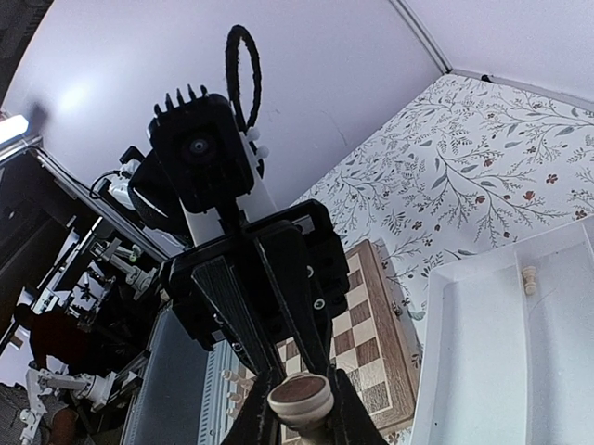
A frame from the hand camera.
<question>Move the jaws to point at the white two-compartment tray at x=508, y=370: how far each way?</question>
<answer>Aiming the tool tip at the white two-compartment tray without moving forward requires 7.7 inches right and 5.4 inches down.</answer>
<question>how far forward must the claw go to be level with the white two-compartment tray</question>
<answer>The gripper's remaining advance to be level with the white two-compartment tray is 3.3 inches.</answer>
